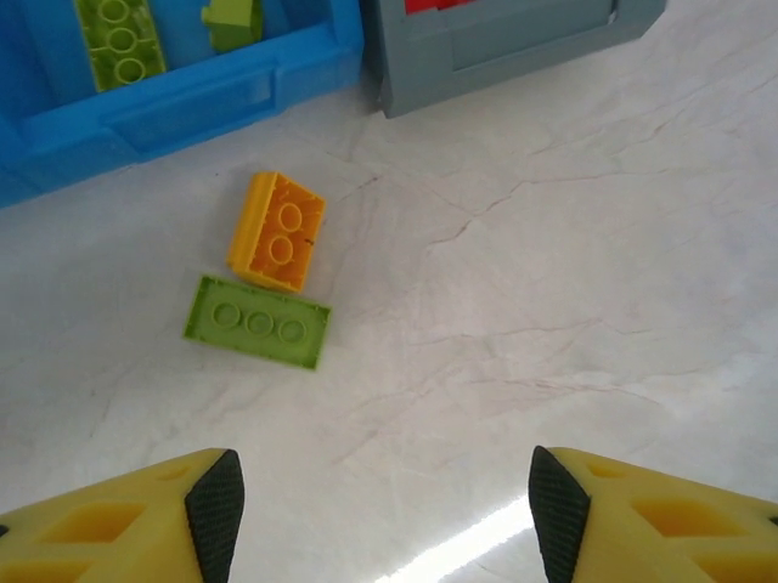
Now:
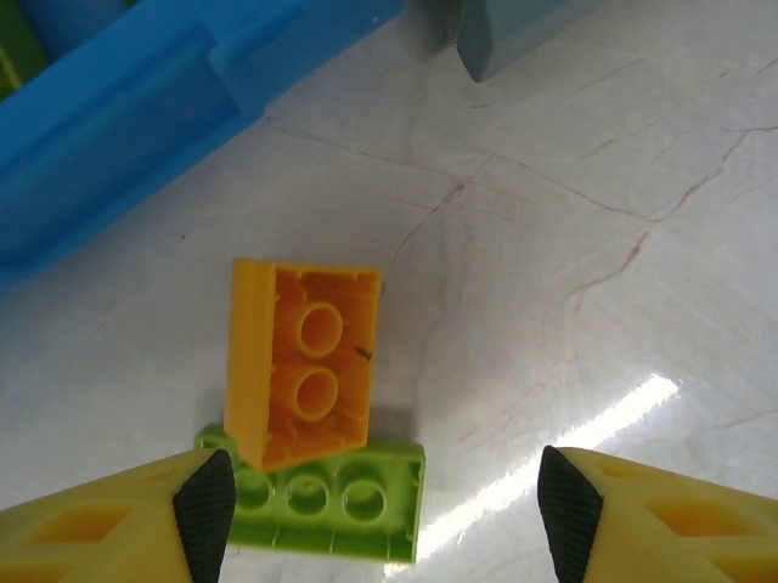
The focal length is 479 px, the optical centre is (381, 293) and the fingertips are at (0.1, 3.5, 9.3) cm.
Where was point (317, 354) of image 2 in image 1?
[286, 229]
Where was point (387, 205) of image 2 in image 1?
[335, 180]
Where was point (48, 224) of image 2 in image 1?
[167, 132]
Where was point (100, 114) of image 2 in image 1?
[222, 82]
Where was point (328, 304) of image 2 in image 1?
[297, 206]
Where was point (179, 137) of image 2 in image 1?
[243, 110]
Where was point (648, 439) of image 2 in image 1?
[463, 334]
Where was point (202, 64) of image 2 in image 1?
[270, 75]
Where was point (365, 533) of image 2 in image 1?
[288, 356]
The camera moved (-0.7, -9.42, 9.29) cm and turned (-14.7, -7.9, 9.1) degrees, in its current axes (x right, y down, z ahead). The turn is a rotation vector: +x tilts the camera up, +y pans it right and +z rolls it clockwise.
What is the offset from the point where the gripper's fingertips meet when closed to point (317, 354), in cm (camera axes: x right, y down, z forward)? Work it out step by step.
Match in image 1: (286, 229)
Lens distortion: small
With the camera's turn undone = (286, 229) rotated by (14.7, 7.9, -9.1) degrees = (330, 111)
Disparity in y = 111 − 354 = -243 px
Pixels from centre = 111 − 293 = -182 px
Depth = (focal length × move down − pixels from centre × move ahead) ÷ disparity = (479 × (-9.42) − (-182) × 9.29) ÷ (-243) = (-4512.18 − (-1690.78)) ÷ (-243) = -2821.4 ÷ (-243) = 11.6 cm
Right of the camera = (x − centre x) × depth ÷ focal length = (317 − 381) × 11.6 ÷ 479 = -1.5 cm
Down from the camera = (y − centre y) × depth ÷ focal length = (354 − 293) × 11.6 ÷ 479 = 1.5 cm
From the fingertips = (right, down, depth) − fingertips = (-1.5, 1.5, 11.6) − (0.1, 3.5, 9.3) = (-1.6, -2.0, 2.3) cm
Between the fingers? no
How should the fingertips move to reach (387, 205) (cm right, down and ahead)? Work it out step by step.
Match in image 1: (335, 180)
Lens distortion: small
With the camera's turn undone = (335, 180) rotated by (14.7, 7.9, -9.1) degrees = (371, 45)
Disparity in y = 45 − 205 = -160 px
Pixels from centre = 45 − 293 = -248 px
Depth = (focal length × move down − pixels from centre × move ahead) ÷ disparity = (479 × (-9.42) − (-248) × 9.29) ÷ (-160) = (-4512.18 − (-2303.92)) ÷ (-160) = -2208.26 ÷ (-160) = 13.8 cm
Right of the camera = (x − centre x) × depth ÷ focal length = (387 − 381) × 13.8 ÷ 479 = 0.2 cm
Down from the camera = (y − centre y) × depth ÷ focal length = (205 − 293) × 13.8 ÷ 479 = -2.5 cm
From the fingertips = (right, down, depth) − fingertips = (0.2, -2.5, 13.8) − (0.1, 3.5, 9.3) = (0.1, -6.0, 4.5) cm
Between the fingers? no
